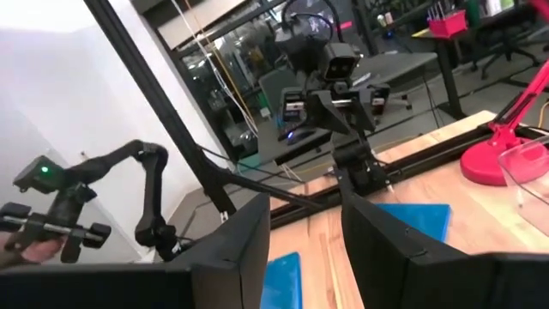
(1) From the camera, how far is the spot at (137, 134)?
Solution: 10.5 feet
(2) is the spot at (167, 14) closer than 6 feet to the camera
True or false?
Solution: False
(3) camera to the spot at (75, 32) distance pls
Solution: 9.3 feet
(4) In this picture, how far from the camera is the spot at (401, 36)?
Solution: 11.2 feet
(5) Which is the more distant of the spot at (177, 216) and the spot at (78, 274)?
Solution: The spot at (177, 216)
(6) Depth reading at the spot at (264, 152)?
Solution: 4.0 feet
